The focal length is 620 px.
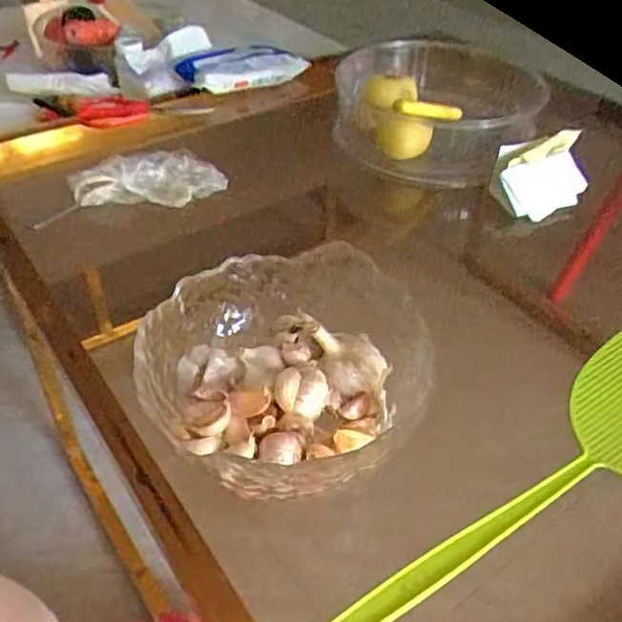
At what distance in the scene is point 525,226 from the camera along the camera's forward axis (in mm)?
651

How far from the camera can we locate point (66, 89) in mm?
878

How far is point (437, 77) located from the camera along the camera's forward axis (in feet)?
2.666

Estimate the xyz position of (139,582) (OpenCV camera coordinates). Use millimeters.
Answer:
(-210, 333, 758)

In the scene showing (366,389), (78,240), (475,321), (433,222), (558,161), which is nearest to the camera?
(366,389)

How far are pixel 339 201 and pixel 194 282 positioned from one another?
2.209 ft

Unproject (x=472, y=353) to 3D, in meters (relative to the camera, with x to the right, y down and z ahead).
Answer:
(0.295, 0.077, 1.126)

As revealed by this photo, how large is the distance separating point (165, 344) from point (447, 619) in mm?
552

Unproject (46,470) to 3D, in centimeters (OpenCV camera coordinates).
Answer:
(-37.9, 22.9, 88.4)

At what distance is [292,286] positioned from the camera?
0.481m

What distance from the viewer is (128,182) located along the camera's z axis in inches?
25.08

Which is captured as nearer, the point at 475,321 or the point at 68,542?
the point at 68,542

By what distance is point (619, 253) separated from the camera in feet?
3.640

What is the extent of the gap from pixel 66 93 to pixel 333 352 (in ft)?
2.190

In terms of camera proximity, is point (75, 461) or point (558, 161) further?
point (75, 461)

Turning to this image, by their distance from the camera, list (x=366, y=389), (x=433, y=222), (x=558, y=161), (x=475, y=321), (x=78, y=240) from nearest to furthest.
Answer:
(x=366, y=389)
(x=558, y=161)
(x=433, y=222)
(x=78, y=240)
(x=475, y=321)

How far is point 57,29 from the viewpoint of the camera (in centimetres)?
92.0

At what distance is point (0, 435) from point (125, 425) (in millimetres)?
624

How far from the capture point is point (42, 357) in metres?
0.726

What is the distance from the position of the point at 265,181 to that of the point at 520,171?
517 mm

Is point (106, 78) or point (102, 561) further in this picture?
point (106, 78)

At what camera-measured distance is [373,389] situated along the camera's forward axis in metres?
0.420

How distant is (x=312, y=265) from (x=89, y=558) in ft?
1.781
